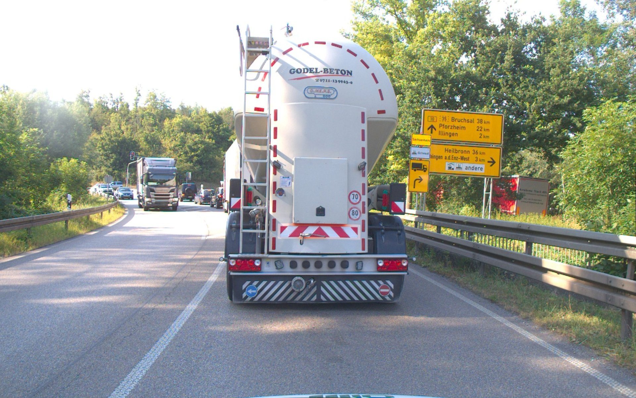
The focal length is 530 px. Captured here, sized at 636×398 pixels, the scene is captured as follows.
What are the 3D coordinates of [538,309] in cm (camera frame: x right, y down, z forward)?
(286, 143, 708)

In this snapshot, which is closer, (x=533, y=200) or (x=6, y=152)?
(x=6, y=152)

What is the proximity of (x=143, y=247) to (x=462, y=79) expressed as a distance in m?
14.9

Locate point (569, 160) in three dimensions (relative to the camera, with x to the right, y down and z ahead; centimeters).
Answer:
(740, -102, 1604)

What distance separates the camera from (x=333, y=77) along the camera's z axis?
745 cm

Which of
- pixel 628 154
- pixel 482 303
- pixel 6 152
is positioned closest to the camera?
pixel 482 303

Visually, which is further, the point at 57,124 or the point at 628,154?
the point at 57,124

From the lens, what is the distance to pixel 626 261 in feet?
26.3

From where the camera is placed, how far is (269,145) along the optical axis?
781cm

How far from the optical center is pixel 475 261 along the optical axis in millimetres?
10597

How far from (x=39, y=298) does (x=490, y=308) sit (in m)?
6.50

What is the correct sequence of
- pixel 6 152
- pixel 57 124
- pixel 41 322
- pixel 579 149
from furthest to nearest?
pixel 57 124 > pixel 6 152 > pixel 579 149 > pixel 41 322

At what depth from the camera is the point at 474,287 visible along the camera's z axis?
8.89 meters

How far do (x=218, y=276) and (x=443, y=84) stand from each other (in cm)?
1684

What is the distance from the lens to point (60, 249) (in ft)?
48.0

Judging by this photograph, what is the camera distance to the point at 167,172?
131 feet

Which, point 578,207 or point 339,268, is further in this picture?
point 578,207

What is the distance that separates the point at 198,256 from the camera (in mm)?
12820

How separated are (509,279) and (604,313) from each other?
2244 mm

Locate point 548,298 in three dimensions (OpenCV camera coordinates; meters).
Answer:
(3.27, 1.42, 7.76)

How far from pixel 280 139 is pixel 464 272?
4970mm

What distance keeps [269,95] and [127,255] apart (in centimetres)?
763

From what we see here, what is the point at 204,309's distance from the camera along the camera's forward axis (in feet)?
23.2
